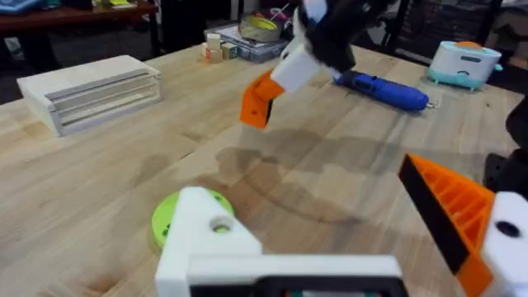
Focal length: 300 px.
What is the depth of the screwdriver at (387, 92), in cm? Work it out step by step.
Actual size: about 18.8 cm
Edges: (340, 76), (426, 105)
Apparent size = sqrt((426 - 340)^2 + (105 - 76)^2) = 91 px
Distance = focal length * actual size / apparent size = 300 * 18.8 / 91 = 62.0 cm
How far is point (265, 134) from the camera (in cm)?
50.3
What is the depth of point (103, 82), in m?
0.488
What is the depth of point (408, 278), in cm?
31.8
